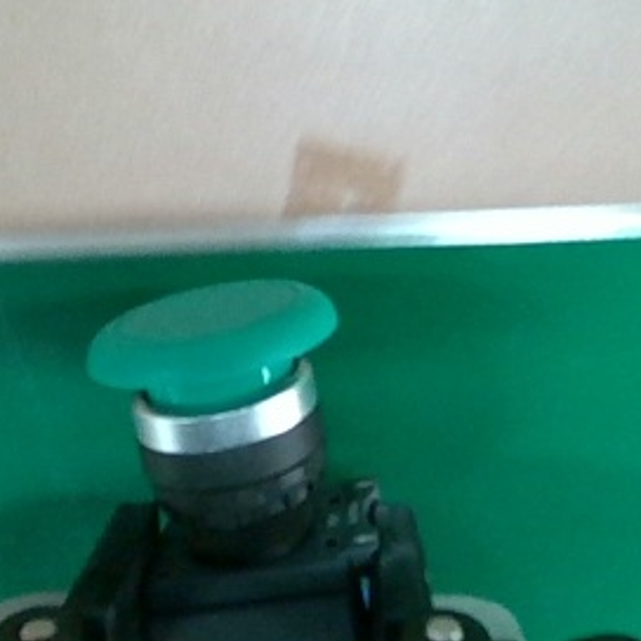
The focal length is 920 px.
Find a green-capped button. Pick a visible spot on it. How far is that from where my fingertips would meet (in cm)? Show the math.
Where the fingertips would meet: at (269, 562), depth ≈ 16.4 cm
Green-capped button: at (215, 345), depth ≈ 13.6 cm
Ahead = object depth − fingertip depth = 13.6 − 16.4 = -2.8 cm
Right of the fingertips ≈ -0.6 cm
Down from the fingertips ≈ -4.3 cm
Distance = √(ahead² + right² + down²) = √((-2.8)² + (-0.6)² + (-4.3)²) = 5.2 cm
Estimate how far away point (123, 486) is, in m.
0.180
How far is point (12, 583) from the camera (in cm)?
18.3
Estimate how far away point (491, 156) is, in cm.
24.5
